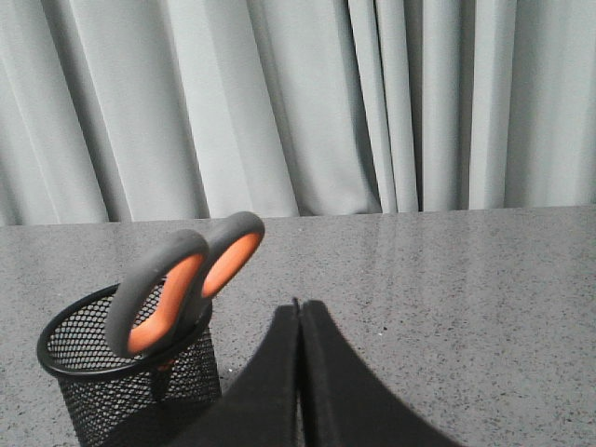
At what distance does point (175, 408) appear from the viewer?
0.228m

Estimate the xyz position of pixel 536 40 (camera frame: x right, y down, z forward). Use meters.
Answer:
(0.280, -0.206, 0.548)

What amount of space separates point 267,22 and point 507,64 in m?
0.293

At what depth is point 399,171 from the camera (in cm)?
59.8

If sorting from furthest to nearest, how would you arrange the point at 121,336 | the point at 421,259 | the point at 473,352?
the point at 421,259 > the point at 473,352 > the point at 121,336

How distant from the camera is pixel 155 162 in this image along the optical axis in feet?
2.080

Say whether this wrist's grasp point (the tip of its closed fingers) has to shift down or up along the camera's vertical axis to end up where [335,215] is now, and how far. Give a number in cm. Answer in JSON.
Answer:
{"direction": "up", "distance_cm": 3.0}

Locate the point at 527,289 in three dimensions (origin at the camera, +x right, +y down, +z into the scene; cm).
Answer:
(19.9, 6.6, 40.4)

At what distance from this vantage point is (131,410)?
0.217 m

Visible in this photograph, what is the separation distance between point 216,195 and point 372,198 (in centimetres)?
22.0

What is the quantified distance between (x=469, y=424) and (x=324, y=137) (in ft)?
1.357

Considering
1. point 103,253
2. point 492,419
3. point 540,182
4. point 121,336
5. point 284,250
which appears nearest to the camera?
point 121,336

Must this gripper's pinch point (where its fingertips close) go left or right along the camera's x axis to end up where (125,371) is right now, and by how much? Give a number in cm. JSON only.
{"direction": "left", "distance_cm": 8.1}

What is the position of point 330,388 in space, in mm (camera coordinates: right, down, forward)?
(5, 28, 75)

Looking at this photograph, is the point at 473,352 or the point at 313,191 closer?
the point at 473,352

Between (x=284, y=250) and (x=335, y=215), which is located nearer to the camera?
(x=284, y=250)

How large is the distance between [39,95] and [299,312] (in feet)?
2.074

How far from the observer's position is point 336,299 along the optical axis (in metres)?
0.416

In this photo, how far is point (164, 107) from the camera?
61.5cm

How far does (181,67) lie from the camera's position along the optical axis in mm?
582

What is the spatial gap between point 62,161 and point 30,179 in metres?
0.092

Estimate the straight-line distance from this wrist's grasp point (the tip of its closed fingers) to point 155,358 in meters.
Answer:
0.124

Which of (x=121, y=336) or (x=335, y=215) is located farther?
(x=335, y=215)

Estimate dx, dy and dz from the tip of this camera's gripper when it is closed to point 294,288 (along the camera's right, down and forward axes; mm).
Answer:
(-7, 40, 326)

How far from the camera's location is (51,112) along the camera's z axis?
0.617m

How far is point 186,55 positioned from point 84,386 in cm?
45.7

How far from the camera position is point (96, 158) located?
0.665m
